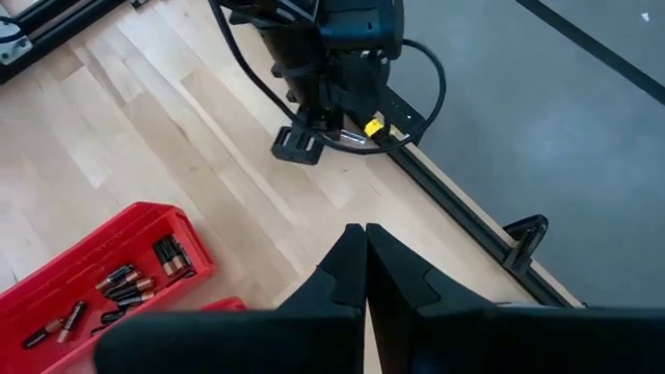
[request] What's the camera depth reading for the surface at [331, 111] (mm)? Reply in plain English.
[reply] Somewhere near 397 millimeters.
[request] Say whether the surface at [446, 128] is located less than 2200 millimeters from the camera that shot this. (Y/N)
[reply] Y.
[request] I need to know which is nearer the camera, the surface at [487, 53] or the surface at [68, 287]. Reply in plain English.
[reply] It's the surface at [68, 287].
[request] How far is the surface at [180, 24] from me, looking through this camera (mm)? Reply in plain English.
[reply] 544 millimeters, roughly.
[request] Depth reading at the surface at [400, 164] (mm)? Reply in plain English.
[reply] It's about 459 millimeters away.
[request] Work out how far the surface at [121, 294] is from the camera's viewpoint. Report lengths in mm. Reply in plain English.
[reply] Looks like 419 millimeters.
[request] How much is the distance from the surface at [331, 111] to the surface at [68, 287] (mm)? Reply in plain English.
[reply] Around 374 millimeters.
